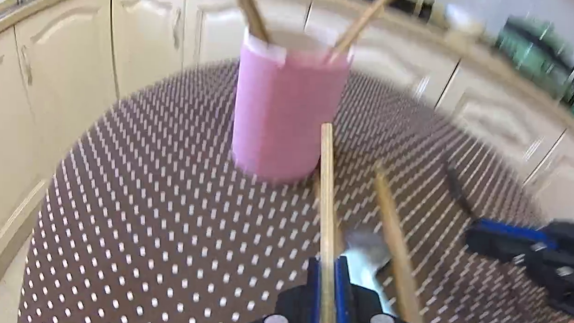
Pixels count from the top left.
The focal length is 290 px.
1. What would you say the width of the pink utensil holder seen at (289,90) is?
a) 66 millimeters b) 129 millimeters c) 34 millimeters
a) 66 millimeters
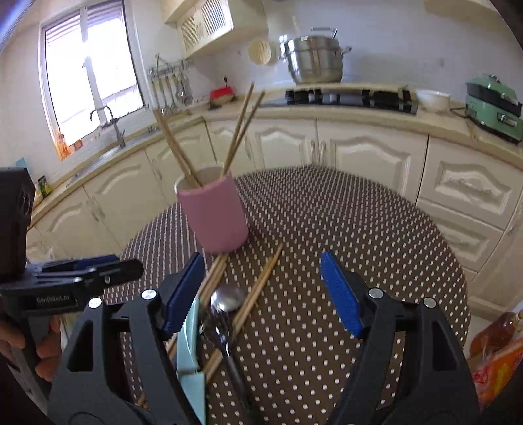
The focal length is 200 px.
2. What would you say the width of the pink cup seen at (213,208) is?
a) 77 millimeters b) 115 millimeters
a) 77 millimeters
